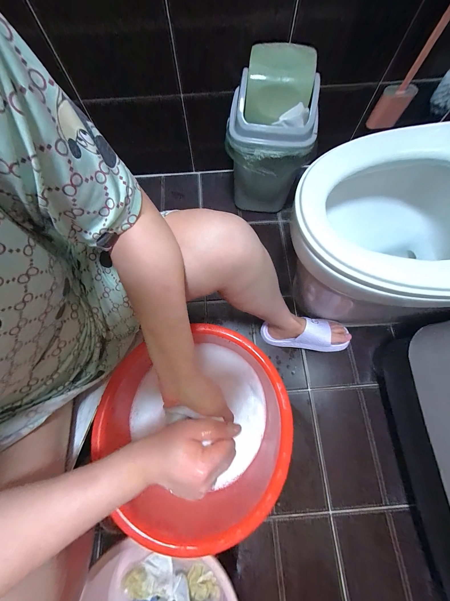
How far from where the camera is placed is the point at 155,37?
595 mm

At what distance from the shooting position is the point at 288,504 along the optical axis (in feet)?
1.964

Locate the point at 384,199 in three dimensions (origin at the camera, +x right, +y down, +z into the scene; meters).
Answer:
(0.395, -0.250, 0.553)

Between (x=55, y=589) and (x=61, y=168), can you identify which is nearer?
(x=61, y=168)

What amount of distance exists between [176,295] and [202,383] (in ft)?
0.384

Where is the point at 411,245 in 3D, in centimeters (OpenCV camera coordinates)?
(51.3, -15.2, 61.4)

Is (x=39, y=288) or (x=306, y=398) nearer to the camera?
(x=39, y=288)

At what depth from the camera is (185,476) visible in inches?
9.72

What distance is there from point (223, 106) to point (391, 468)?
1.167m

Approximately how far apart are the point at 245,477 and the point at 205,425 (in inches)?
11.55

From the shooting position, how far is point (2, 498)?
22.3 centimetres

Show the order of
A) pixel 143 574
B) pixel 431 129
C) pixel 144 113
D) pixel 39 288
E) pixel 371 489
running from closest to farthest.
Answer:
pixel 39 288 → pixel 431 129 → pixel 143 574 → pixel 371 489 → pixel 144 113

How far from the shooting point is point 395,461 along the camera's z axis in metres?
0.615

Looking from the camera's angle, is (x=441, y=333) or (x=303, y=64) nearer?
(x=441, y=333)

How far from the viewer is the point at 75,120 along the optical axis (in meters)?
0.195

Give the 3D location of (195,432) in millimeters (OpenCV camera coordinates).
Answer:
(-36, 159, 269)

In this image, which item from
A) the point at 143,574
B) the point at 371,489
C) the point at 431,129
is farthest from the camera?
the point at 371,489

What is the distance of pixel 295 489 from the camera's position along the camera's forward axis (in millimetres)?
611

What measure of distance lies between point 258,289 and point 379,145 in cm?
35.3

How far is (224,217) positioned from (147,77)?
2.312 ft

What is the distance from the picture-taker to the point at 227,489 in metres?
0.462

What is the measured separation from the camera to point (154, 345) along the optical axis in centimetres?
29.2

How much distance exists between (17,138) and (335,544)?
95.3 centimetres
